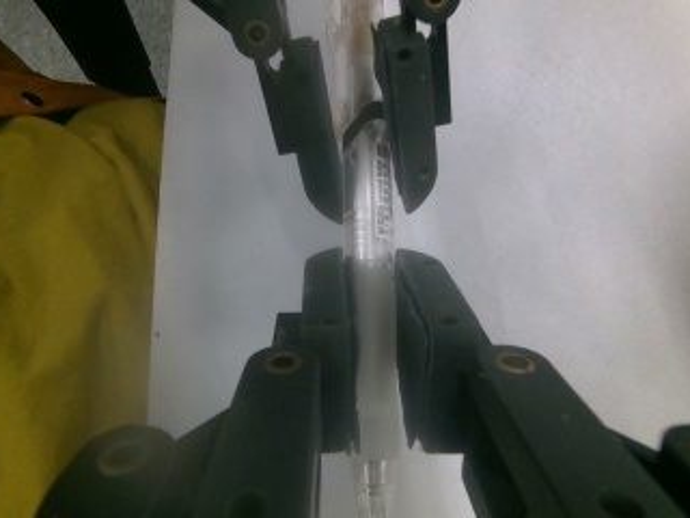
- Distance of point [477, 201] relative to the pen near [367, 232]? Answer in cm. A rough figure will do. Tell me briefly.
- The straight-line distance between the pen near [367, 232] and point [477, 201] is 8 cm.
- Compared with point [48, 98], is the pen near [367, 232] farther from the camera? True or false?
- false
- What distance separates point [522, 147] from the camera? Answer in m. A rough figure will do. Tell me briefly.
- Point [522, 147] sits 0.16 m from the camera.
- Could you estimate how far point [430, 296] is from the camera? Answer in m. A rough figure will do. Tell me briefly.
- In camera coordinates, point [430, 296] has a depth of 0.08 m.
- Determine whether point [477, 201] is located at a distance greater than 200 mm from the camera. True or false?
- false
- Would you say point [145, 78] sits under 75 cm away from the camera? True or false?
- true
